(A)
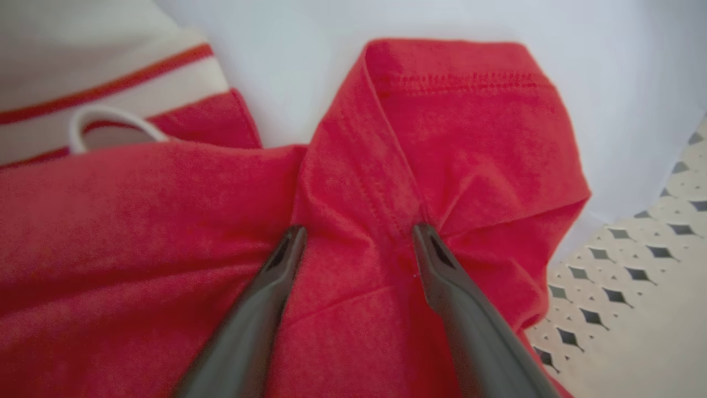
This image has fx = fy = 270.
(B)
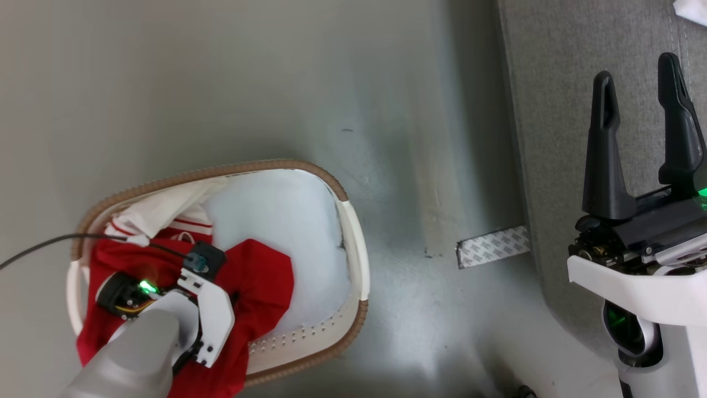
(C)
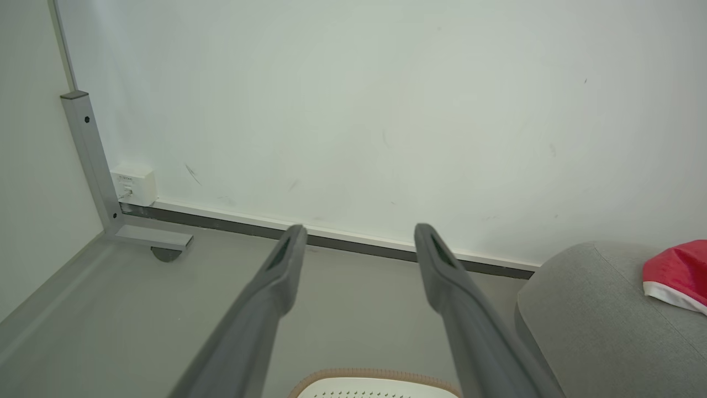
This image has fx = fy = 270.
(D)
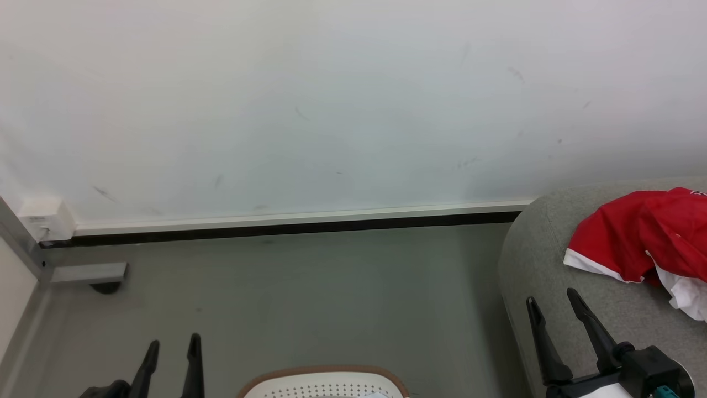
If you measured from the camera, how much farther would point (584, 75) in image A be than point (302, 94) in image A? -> Approximately 22 mm
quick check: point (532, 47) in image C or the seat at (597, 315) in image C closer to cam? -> The seat at (597, 315) in image C
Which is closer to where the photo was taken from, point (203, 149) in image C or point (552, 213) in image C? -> Point (203, 149) in image C
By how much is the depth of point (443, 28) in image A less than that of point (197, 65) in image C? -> 461 mm
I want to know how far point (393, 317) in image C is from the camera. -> Approximately 681 mm
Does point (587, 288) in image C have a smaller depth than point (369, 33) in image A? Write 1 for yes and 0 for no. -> 0
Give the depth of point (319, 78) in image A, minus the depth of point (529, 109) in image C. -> -517 mm
